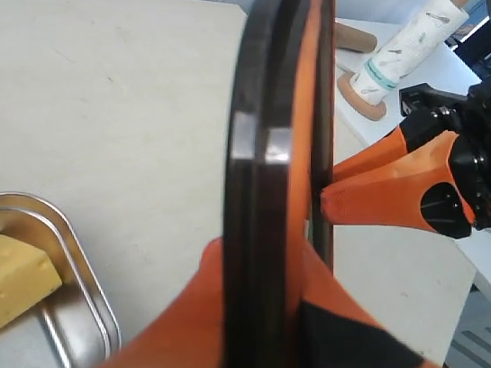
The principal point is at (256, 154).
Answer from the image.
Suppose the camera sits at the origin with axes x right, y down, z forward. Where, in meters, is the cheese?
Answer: -0.163, 0.082, 0.304
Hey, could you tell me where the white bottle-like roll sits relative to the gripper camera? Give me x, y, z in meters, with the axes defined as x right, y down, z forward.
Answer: 0.348, -0.256, 0.844
